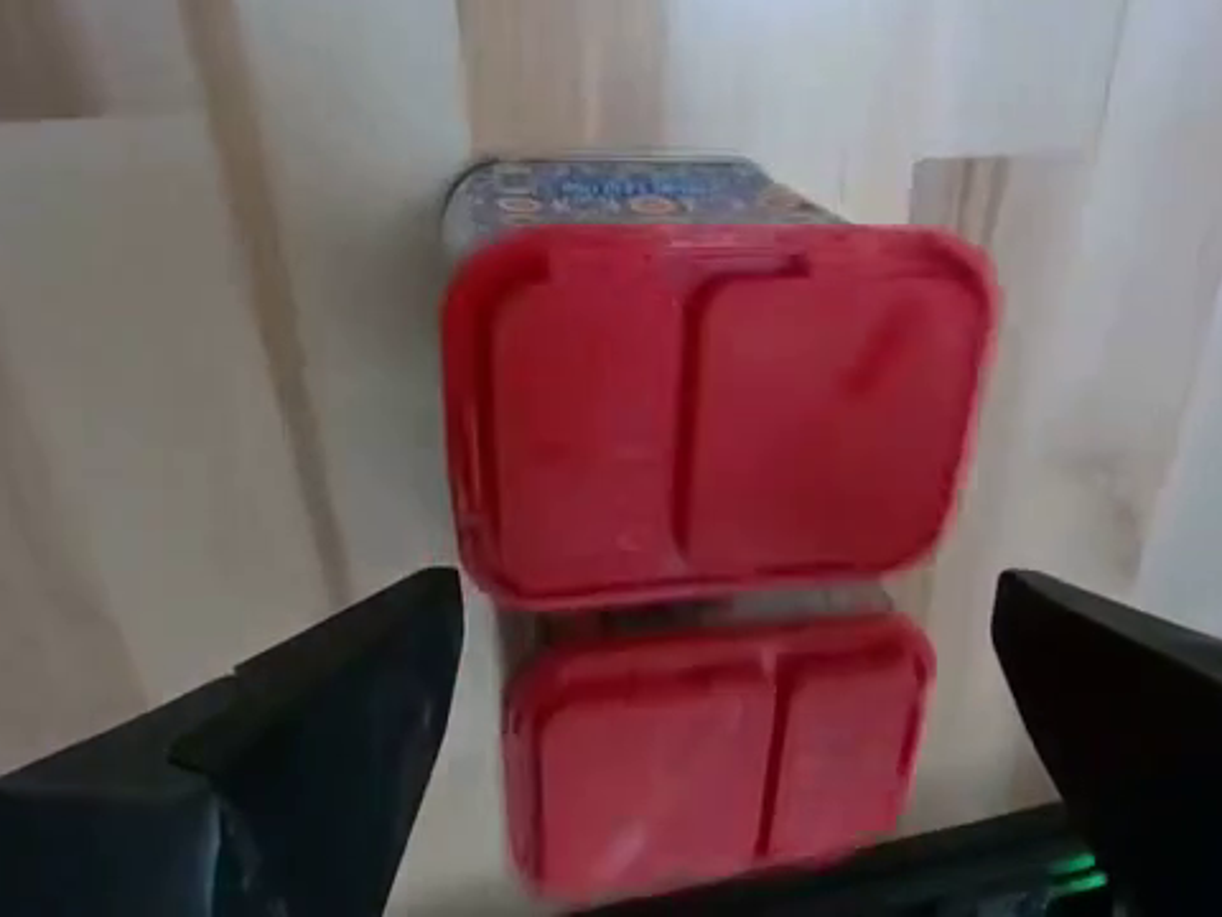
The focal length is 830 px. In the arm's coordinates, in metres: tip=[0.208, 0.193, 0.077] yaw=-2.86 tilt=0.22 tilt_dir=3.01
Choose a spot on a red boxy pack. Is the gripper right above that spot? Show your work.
Red boxy pack: at (714, 419)
Where the gripper would land: (730, 587)
Error right in the image ≈ -0.003 m
Error up in the image ≈ 0.025 m
Image right, in the arm's axes = (cos(yaw), sin(yaw)) = (cos(-2.86), sin(-2.86)) = (-0.961, -0.278)
Image up, in the arm's axes = (-sin(yaw), cos(yaw)) = (0.278, -0.961)
Move = error right * image right + error up * image up = -0.003 * (-0.961, -0.278) + 0.025 * (0.278, -0.961) = (0.010, -0.023) m
Target = tip + move = (0.208, 0.193) + (0.010, -0.023) = (0.218, 0.170) m
Distance to move = sqrt(0.010^2 + (-0.023)^2) = 0.025 m
Lined up (within 0.02 m)? 0.025 >= 0.02, so no
